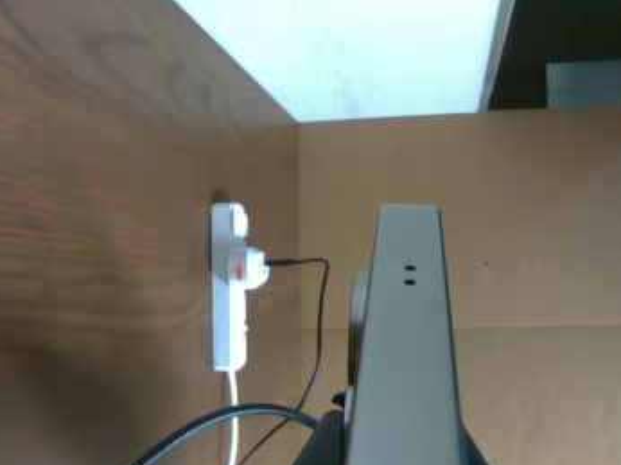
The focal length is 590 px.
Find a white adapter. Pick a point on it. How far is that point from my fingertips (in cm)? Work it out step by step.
Where the fingertips would meet: pixel (385, 442), depth ≈ 9.5 cm
White adapter: pixel (237, 261), depth ≈ 70.6 cm
Ahead = object depth - fingertip depth = 70.6 - 9.5 = 61.1 cm
Right of the fingertips ≈ -18.5 cm
Down from the fingertips ≈ -0.3 cm
Total distance = sqrt(ahead^2 + right^2 + down^2) = sqrt(61.1^2 + (-18.5)^2 + (-0.3)^2) = 63.8 cm
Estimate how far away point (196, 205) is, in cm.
68.6
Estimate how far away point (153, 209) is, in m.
0.58
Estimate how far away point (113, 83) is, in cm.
51.3
